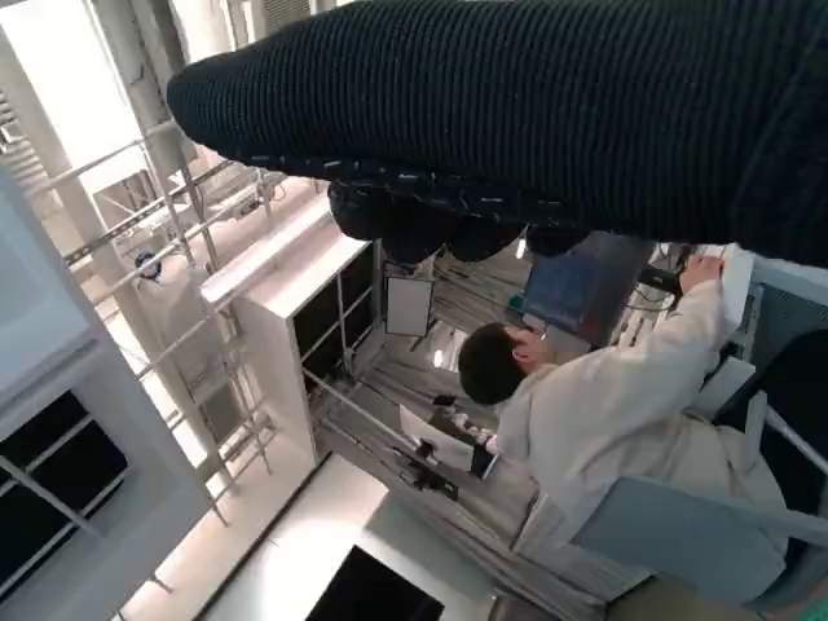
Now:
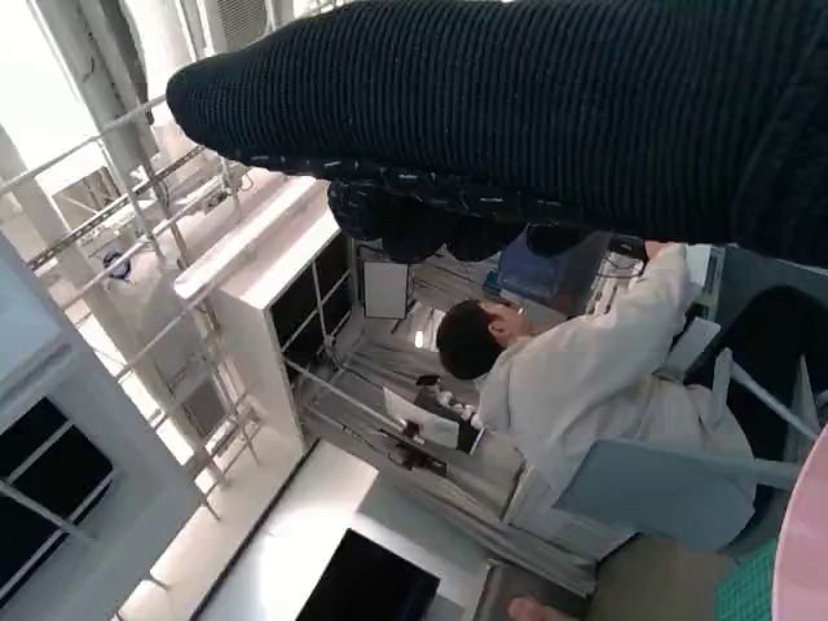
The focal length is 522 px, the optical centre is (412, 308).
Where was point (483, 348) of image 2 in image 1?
[505, 373]
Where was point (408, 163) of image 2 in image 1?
on the gripper
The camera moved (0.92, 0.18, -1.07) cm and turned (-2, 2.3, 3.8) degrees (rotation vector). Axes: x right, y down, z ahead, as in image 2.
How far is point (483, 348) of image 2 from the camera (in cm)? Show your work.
Match in image 1: (505, 373)
Lens distortion: small
Corrected for the turn = (505, 373) rotated by (2, -2.3, -3.8) degrees = (487, 349)
Parallax in x = 487 − 483 = 4 px, too small to triangulate
Estimated depth ≈ 131.2 cm
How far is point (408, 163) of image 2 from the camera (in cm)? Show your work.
Match in image 1: it moves with the camera, so can't triangulate
Estimated depth ≈ 7.6 cm
